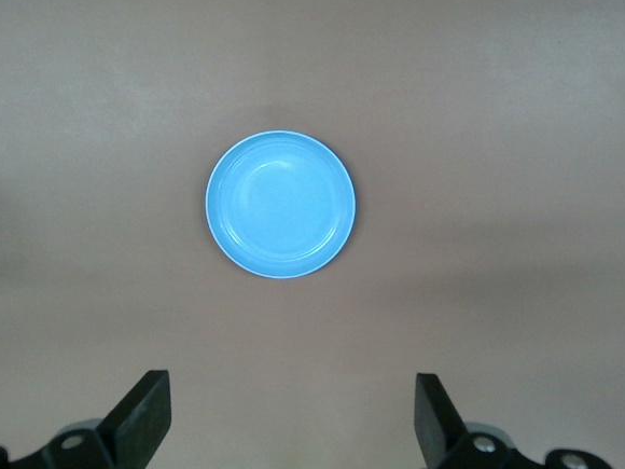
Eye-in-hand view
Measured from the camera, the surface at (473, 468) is 0.095 m away.
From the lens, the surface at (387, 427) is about 0.650 m away.
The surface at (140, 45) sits 0.540 m from the camera.
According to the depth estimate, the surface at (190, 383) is 0.639 m from the camera.
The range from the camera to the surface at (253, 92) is 0.550 m.
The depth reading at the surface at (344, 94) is 0.549 m.
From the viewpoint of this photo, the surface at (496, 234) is 0.584 m away.
